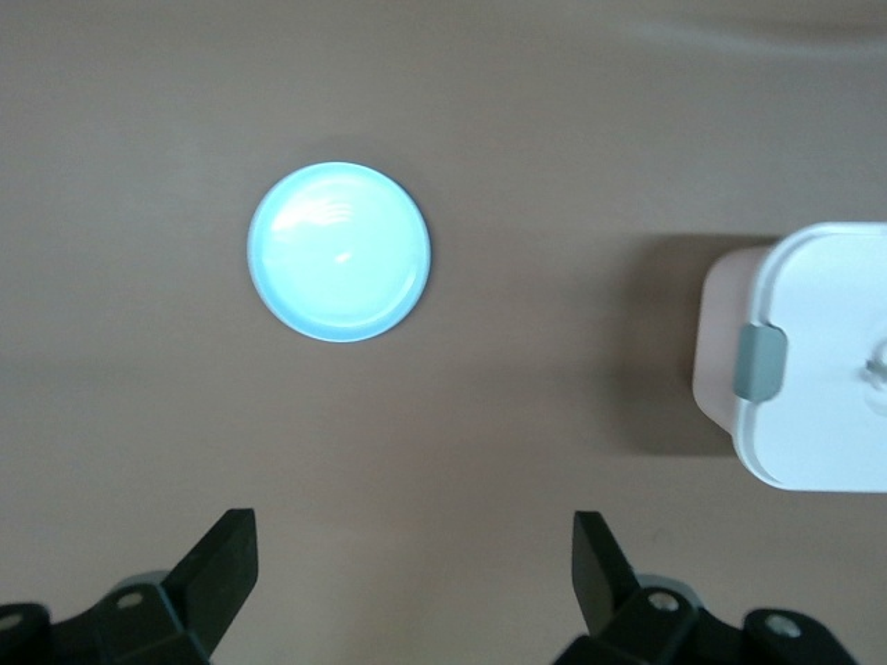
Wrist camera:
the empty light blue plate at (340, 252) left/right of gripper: Left
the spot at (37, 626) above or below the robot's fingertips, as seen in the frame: Below
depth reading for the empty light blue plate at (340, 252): 22.4 in
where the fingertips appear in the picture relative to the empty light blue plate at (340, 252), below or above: Below
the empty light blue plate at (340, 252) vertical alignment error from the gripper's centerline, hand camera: Up by 4.6 in
